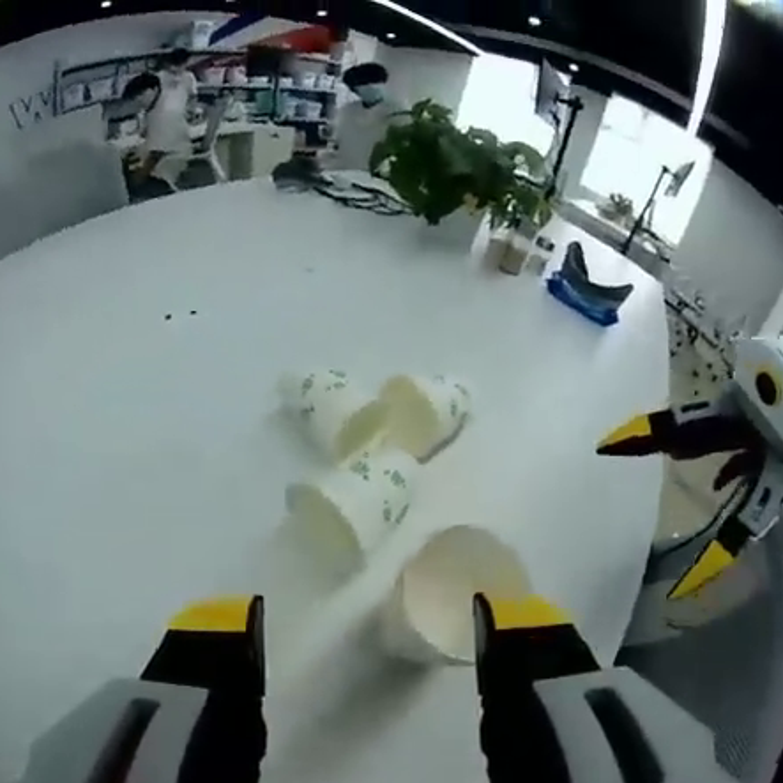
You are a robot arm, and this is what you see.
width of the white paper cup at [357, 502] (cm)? About 5.5 centimeters.
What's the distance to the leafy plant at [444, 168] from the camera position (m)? Roughly 0.552 meters.
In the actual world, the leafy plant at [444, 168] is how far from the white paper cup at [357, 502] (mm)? It comes to 619 millimeters.
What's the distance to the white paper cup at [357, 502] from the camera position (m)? The camera is 0.229 meters from the white paper cup at [357, 502].
